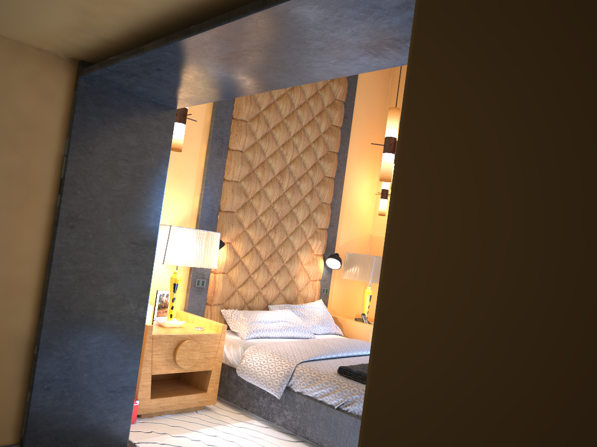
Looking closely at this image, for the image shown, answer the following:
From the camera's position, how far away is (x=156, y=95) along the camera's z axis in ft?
9.31

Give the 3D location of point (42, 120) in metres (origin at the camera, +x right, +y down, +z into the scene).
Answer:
(-1.29, -0.57, 2.61)

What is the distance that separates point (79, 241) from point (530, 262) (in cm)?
268

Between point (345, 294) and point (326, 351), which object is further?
point (345, 294)

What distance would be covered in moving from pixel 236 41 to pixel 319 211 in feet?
12.6

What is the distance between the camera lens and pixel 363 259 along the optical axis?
571cm

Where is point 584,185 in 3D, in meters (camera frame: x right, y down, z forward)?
(0.22, -0.04, 0.41)

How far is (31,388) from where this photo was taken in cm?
263

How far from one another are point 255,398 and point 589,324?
389 centimetres

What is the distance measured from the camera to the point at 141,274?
3012 millimetres

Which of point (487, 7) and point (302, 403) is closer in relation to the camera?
point (487, 7)

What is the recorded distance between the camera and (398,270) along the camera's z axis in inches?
20.4

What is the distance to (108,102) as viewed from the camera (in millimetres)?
2803

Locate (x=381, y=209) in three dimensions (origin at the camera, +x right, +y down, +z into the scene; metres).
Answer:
(0.99, -0.30, 6.18)

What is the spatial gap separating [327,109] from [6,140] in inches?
148

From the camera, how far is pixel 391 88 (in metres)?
6.59

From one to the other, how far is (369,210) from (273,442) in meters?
3.53

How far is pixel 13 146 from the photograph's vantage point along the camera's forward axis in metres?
2.53

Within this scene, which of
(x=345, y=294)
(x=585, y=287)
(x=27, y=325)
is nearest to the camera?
(x=585, y=287)

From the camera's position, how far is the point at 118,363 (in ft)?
9.68

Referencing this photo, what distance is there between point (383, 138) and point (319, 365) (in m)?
3.63

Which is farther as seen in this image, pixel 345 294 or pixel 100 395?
pixel 345 294

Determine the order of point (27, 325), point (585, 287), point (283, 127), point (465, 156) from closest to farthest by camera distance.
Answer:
point (585, 287), point (465, 156), point (27, 325), point (283, 127)
